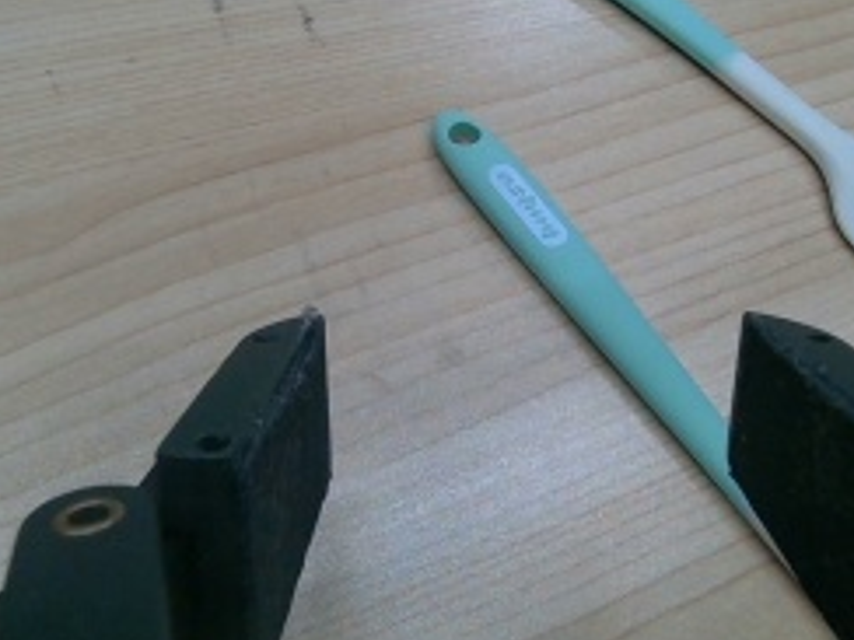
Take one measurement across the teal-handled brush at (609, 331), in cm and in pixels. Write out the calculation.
Actual size ~ 1.2 cm
Endpoints: (594, 344), (637, 308)
Size in the image = sqrt((637 - 594)**2 + (344 - 308)**2) = 56 px
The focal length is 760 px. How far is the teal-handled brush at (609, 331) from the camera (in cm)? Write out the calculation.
Depth = focal length * actual size / size in the image = 760 * 1.2 / 56 = 16.3 cm
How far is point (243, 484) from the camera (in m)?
0.07
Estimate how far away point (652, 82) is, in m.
0.20
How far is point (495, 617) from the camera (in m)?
0.14
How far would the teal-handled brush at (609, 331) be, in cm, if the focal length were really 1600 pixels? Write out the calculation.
Depth = focal length * actual size / size in the image = 1600 * 1.2 / 56 = 34.3 cm
